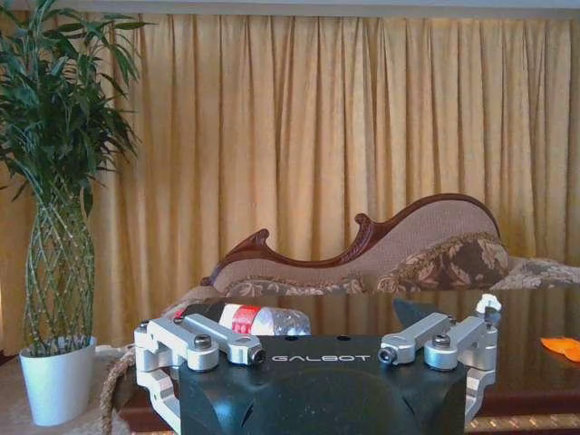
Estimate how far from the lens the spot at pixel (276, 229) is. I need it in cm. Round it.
247 cm
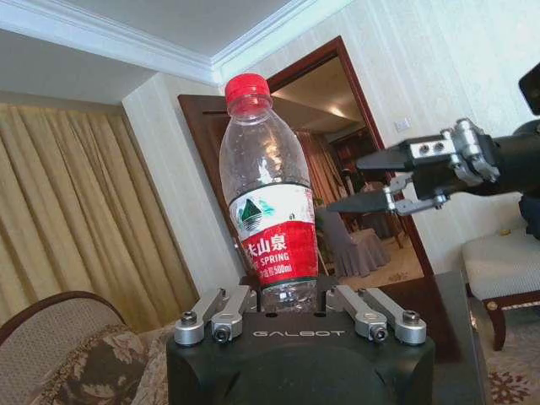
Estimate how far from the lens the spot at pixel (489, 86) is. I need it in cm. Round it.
208 cm
